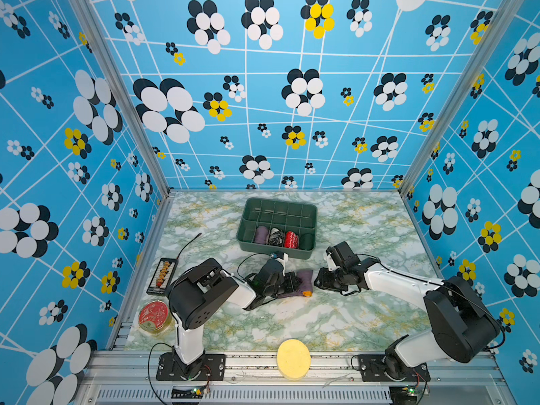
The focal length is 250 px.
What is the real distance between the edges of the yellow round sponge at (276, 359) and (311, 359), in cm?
10.1
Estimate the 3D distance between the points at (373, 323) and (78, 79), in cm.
116.5
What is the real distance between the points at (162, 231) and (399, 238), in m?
1.019
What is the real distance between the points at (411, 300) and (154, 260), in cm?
89.3
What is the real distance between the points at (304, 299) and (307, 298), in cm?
1.1
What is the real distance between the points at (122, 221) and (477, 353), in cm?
104.3
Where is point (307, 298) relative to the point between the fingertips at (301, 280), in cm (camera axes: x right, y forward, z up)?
1.8, -2.8, -5.5
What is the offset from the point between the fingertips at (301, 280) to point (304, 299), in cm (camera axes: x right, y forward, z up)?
0.9, -3.3, -5.9
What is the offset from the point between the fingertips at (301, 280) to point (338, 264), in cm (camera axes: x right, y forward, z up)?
9.1, -16.5, 9.3
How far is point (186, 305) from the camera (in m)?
0.484
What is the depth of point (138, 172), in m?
1.043
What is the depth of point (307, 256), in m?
0.986
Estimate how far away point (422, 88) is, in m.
0.885
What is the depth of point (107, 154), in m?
0.840
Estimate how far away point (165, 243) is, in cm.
103.9
